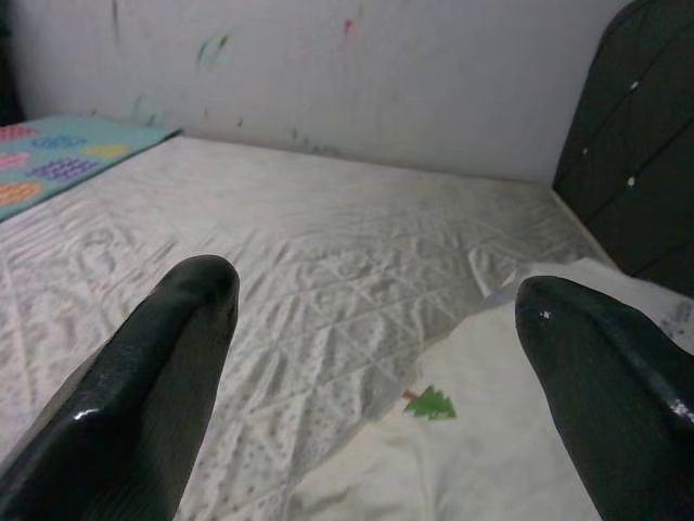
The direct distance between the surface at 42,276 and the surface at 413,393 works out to 62 centimeters.
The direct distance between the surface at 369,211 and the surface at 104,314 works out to 59 centimeters.
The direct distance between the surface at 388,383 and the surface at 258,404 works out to 16 centimeters.
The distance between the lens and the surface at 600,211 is 101 centimeters.
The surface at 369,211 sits 103 centimeters from the camera.
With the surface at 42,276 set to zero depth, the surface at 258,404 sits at -18 centimeters.
